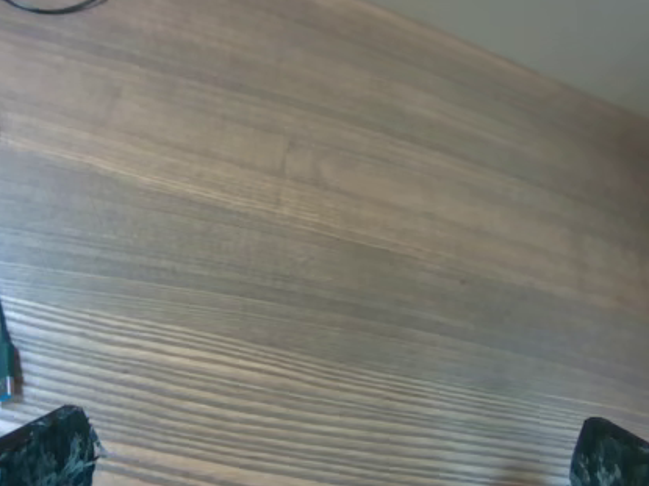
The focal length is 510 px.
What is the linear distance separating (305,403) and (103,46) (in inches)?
15.11

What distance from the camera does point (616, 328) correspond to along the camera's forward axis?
1.855ft

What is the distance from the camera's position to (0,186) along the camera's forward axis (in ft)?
1.298

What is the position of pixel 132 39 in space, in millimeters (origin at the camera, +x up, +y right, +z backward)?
(201, -190, -512)

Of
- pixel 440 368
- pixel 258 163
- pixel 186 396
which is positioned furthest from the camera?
pixel 258 163

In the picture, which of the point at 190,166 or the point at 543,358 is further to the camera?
the point at 543,358

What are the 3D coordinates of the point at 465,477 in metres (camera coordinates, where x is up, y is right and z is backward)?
(-0.198, 0.119, -0.416)

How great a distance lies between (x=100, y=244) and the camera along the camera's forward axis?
0.402 metres

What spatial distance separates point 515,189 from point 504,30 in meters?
0.255

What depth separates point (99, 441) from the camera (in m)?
0.338

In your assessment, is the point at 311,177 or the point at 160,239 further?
the point at 311,177

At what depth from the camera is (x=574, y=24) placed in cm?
69.5

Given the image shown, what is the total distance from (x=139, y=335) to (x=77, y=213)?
0.369ft

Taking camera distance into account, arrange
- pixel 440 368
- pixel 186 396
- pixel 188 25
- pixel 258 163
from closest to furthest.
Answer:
1. pixel 186 396
2. pixel 440 368
3. pixel 258 163
4. pixel 188 25

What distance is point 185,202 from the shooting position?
0.446 meters

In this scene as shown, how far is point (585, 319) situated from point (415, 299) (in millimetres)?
219

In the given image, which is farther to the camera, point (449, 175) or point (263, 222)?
point (449, 175)

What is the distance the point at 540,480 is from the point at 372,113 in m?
0.415

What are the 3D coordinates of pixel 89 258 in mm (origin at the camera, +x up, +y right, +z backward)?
(-12, -180, -394)

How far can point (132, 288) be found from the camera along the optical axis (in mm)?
394

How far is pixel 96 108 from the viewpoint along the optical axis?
1.506 feet

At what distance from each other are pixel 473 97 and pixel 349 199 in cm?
27.7

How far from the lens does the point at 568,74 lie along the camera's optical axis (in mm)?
765
